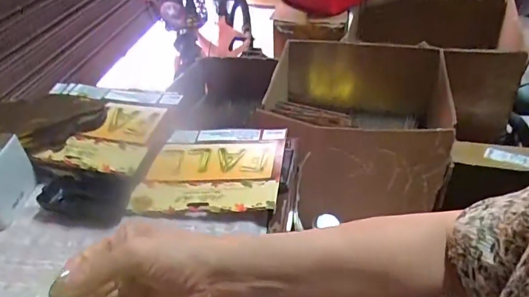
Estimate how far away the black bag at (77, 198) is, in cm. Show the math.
Edge pixels: (36, 195), (124, 209)
Physical size ≈ 11.2 cm
Apparent size = √((124 - 36)² + (209 - 195)²) = 89 px
Focal length ≈ 420 px
Depth = focal length × physical size / apparent size = 420 × 11.2 / 89 = 52.9 cm
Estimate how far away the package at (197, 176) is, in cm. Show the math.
Edge pixels: (133, 190), (278, 187)
Physical size ≈ 19.2 cm
Apparent size = √((278 - 133)² + (190 - 187)²) = 145 px
Depth = focal length × physical size / apparent size = 420 × 19.2 / 145 = 55.6 cm
